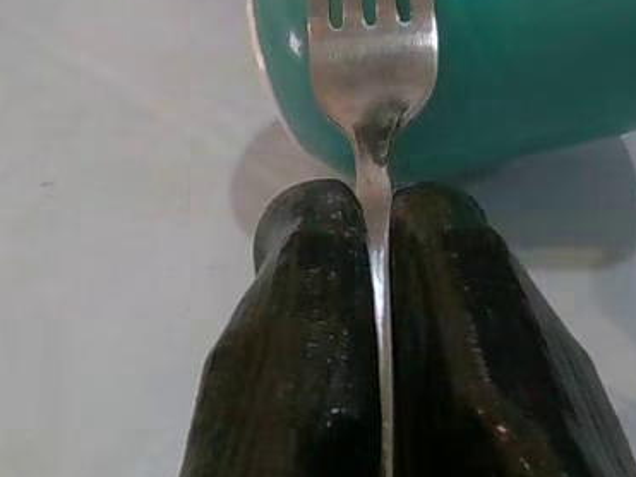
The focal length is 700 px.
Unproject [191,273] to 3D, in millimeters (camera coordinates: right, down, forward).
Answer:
(-33, 9, 183)

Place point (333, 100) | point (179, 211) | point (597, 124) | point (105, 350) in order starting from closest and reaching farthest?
1. point (333, 100)
2. point (597, 124)
3. point (105, 350)
4. point (179, 211)

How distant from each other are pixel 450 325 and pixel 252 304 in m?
0.02

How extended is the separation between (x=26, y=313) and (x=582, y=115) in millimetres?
142

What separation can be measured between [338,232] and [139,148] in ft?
0.53

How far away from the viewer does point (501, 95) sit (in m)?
0.13

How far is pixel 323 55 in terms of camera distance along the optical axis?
0.367ft

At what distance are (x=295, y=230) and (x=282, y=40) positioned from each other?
0.08 m

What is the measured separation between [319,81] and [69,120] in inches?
6.24

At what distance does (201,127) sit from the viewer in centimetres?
22.9

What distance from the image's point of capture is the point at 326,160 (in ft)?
0.56

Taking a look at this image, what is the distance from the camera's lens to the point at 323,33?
0.11 meters

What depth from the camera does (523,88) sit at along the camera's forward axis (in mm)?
133

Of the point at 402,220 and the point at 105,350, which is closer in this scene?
the point at 402,220

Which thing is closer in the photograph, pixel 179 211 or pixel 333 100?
pixel 333 100

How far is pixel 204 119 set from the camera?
0.23 m

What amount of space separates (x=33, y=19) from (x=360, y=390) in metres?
0.30

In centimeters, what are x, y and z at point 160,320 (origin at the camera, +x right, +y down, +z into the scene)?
(-3.9, 2.0, 17.4)

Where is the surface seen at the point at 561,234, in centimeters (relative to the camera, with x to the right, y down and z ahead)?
(6.1, -0.1, 17.8)

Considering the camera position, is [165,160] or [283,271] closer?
[283,271]

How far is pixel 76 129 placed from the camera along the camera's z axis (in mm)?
238

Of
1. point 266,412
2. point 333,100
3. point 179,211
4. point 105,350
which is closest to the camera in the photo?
point 266,412

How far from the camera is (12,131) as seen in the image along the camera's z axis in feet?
0.80
